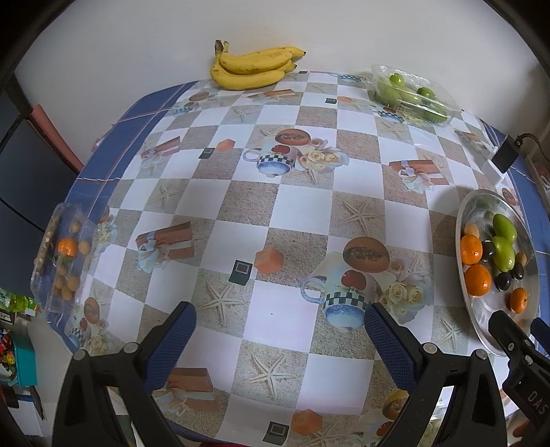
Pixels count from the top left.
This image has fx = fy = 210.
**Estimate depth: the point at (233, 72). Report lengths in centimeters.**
About 34.8 centimeters.

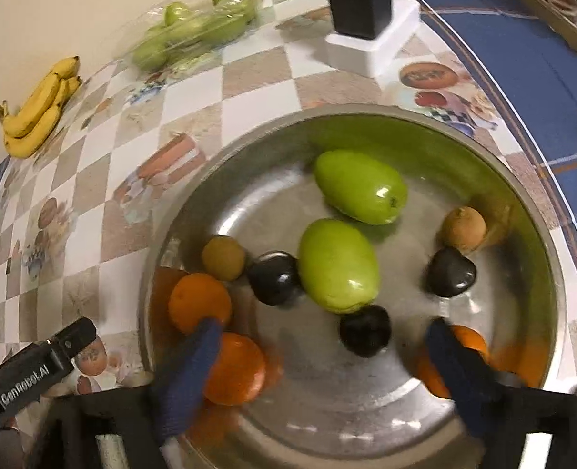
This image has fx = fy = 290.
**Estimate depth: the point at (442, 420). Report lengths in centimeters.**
About 12.0 centimeters.

